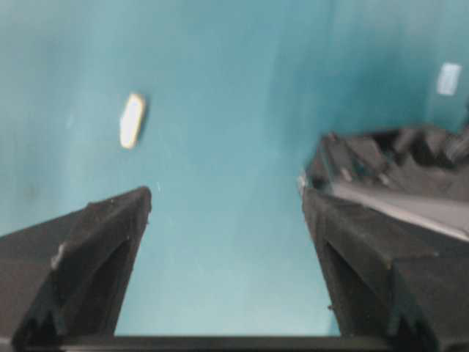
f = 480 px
**Question:** Any idea how wide the tiny whitish rod near <133, 119> is?
**Answer:** 12mm

**Question:** Estimate the physical length of the tiny whitish rod near <133, 119> from the picture.
**Answer:** 31mm

